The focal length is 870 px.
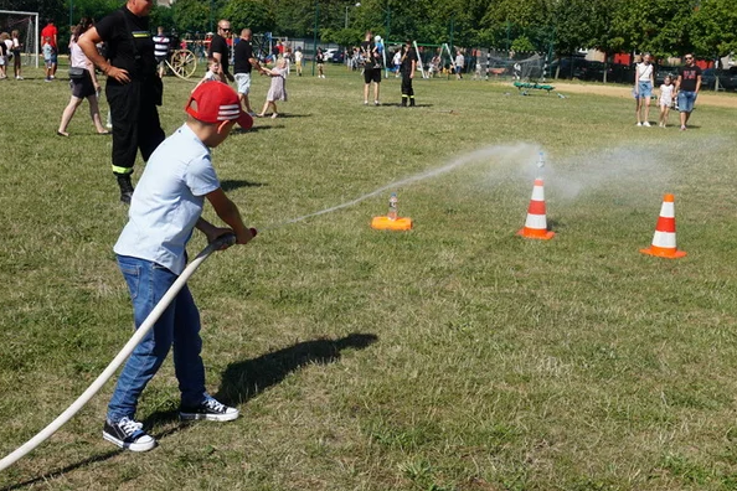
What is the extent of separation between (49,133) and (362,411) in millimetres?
12660

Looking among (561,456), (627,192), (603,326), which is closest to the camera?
(561,456)

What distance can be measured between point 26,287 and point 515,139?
1426 cm

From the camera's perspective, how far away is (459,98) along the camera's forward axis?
1330 inches

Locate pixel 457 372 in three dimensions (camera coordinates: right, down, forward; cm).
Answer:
(58, 82, 569)

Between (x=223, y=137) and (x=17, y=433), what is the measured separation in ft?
6.26

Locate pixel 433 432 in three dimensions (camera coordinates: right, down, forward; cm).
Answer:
(36, 103, 485)

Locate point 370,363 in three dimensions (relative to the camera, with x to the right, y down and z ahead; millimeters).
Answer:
(14, 780, 5791)

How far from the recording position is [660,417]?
5.10 metres

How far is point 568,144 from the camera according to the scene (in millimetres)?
19559

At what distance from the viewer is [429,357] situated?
591cm

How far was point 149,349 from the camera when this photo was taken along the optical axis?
464cm

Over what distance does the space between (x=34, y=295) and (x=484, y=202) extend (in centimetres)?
627

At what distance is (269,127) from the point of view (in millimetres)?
19350

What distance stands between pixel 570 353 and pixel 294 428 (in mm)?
2175

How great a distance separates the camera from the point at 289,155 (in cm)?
1485

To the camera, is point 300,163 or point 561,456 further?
point 300,163

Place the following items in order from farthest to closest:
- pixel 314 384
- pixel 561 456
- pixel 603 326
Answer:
pixel 603 326
pixel 314 384
pixel 561 456

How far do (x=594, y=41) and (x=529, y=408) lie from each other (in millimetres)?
69063

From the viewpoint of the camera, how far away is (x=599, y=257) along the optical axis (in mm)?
8891

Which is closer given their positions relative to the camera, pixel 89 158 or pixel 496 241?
pixel 496 241

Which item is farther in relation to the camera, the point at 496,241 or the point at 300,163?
the point at 300,163

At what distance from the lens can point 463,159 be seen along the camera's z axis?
51.5 ft
